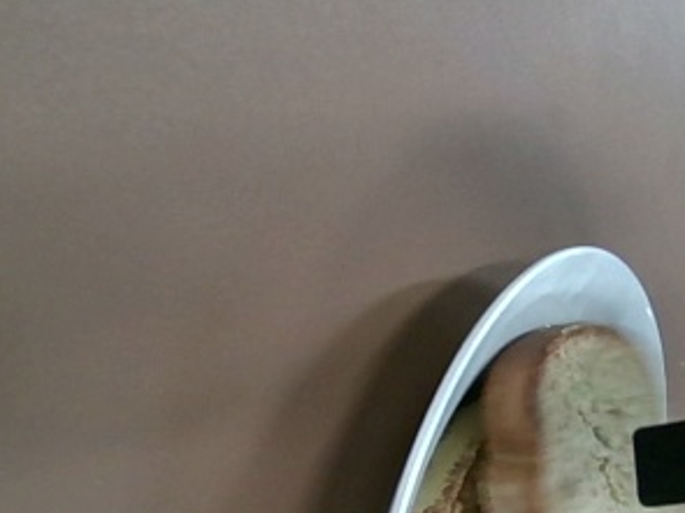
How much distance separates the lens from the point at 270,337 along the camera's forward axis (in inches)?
8.79

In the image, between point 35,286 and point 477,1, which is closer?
point 35,286

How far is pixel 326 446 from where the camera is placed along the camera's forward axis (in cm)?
24.3

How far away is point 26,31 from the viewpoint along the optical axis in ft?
0.557

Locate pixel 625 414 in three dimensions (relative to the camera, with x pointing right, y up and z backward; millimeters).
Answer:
(95, -53, -290)

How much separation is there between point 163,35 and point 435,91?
102 millimetres

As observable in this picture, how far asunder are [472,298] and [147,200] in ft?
0.457

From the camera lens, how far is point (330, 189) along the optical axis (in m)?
0.237

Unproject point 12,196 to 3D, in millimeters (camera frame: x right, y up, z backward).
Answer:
(-57, 10, -169)

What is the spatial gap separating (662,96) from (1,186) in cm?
34.4

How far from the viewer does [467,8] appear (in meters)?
0.284

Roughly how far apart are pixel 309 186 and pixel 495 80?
0.327 feet

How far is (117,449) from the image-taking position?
189 millimetres

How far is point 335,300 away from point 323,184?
31 mm

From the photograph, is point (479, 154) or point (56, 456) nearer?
point (56, 456)

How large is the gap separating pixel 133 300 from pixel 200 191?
0.095ft

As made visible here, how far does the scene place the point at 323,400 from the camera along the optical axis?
0.793 ft

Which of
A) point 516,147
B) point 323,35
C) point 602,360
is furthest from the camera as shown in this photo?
point 516,147

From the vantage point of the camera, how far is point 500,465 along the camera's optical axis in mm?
255

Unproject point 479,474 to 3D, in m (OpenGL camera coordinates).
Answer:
(0.041, -0.066, -0.264)

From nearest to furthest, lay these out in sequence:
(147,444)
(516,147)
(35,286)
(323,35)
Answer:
(35,286) → (147,444) → (323,35) → (516,147)

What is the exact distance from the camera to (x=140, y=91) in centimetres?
18.9

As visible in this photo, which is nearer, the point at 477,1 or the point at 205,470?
the point at 205,470
